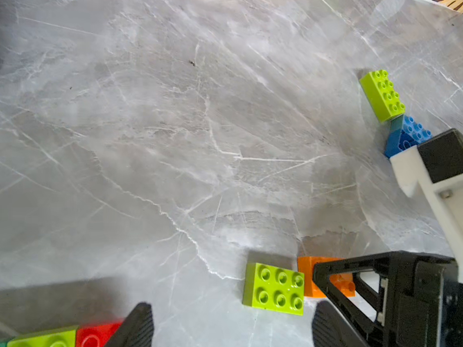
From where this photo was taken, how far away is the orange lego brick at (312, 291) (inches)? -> approx. 9.4 in
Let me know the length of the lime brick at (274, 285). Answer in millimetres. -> approx. 51 mm
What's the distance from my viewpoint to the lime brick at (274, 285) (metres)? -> approx. 0.227 m
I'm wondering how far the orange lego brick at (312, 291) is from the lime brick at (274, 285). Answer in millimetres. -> approx. 38 mm
